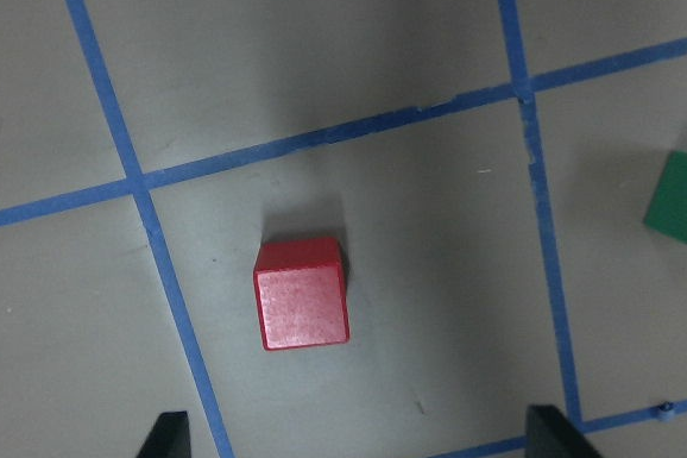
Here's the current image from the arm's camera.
<question>If a vertical line is drawn on the image halfway between the green block at (668, 211) and the red block at (298, 276), is the red block at (298, 276) to its left or right?</question>
<answer>left</answer>
<question>Viewing this image upside down (turned, not mirrored), which side of the red block at (298, 276) is the green block at (668, 211) on, left or right?</question>
<answer>left</answer>
